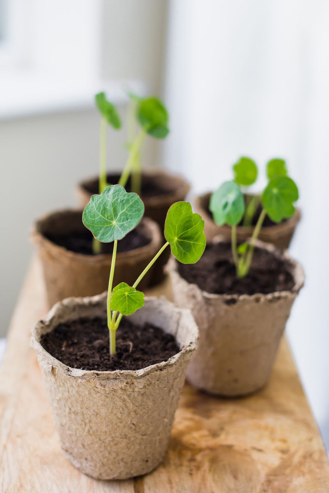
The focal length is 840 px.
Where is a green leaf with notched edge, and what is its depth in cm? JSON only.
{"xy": [185, 232], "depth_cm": 39.0}
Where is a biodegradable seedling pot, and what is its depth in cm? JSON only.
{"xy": [117, 397], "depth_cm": 39.3}
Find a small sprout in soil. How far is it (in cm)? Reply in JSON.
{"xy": [122, 221], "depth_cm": 38.3}
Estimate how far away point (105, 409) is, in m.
0.40
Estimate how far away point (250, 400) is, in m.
0.49
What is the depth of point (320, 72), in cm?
53.4
